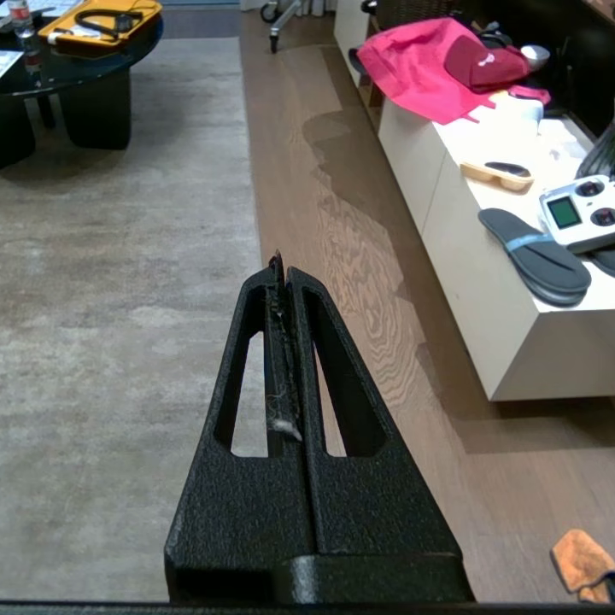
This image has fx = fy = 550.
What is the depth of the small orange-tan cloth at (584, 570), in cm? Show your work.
True size ≈ 10.2 cm
Opposite edges: (562, 582), (612, 557)
Size in the image = √((612 - 562)² + (582 - 557)²) = 56 px
Depth = focal length × true size / size in the image = 550 × 10.2 / 56 = 100.2 cm
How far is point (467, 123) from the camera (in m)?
1.438
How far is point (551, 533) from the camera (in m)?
1.109
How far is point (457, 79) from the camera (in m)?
1.575
